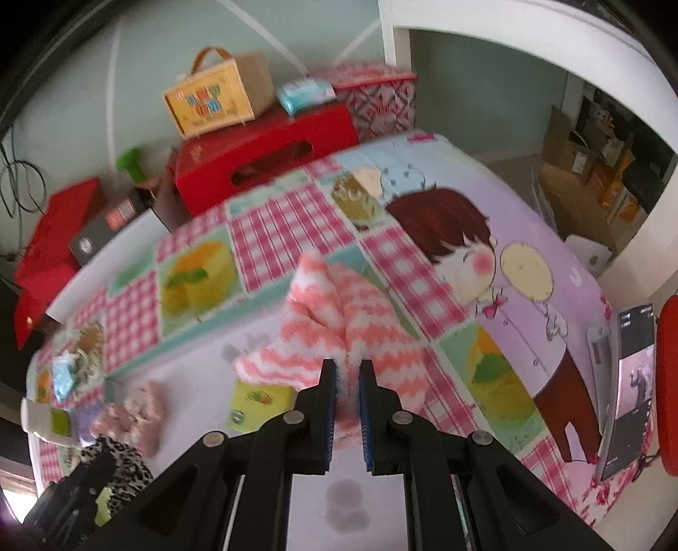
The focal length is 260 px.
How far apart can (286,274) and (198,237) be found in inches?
6.19

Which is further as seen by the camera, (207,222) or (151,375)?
(207,222)

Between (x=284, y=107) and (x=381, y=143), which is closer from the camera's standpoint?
(x=381, y=143)

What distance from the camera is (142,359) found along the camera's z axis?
0.670 ft

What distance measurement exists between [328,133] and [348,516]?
522mm

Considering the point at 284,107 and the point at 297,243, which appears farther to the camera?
the point at 284,107

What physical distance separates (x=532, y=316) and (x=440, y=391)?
107 mm

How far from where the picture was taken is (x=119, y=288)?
11.37 inches

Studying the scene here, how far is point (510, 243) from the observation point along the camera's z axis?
0.22 meters

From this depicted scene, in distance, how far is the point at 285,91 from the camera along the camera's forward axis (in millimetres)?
371

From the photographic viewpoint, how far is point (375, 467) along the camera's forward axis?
0.205ft

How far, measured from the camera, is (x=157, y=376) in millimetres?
213

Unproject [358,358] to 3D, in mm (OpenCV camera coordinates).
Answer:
(7, 27, 117)

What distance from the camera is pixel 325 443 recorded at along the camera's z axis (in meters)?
0.07

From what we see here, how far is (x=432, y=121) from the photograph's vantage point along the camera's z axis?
70.7 cm

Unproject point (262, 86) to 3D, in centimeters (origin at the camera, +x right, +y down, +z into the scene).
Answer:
(-15.6, -41.0, 35.9)

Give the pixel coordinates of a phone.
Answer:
(626,389)

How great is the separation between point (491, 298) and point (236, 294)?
9.62 inches
